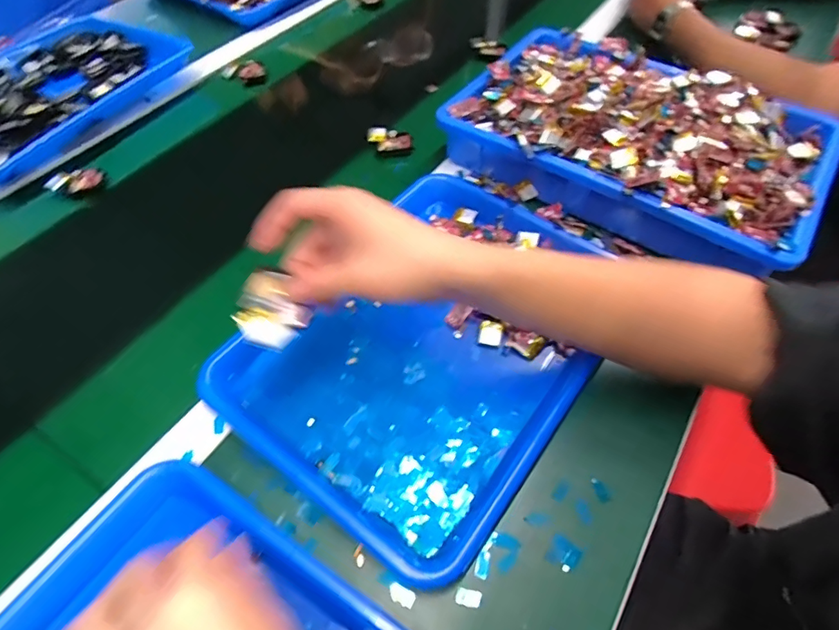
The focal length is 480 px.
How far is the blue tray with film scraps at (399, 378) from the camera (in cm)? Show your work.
Edge pixels: (564, 231), (320, 507)
Physical size: about 31.3 cm
Size in the image = sqrt((564 - 320)^2 + (507 - 231)^2) = 368 px
Depth = focal length * physical size / size in the image = 480 * 31.3 / 368 = 40.8 cm
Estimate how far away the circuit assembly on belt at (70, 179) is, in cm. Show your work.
Edge pixels: (44, 187), (105, 176)
Physical size: about 7.3 cm
Size in the image = sqrt((105 - 44)^2 + (187 - 176)^2) = 62 px
Depth = focal length * physical size / size in the image = 480 * 7.3 / 62 = 56.5 cm
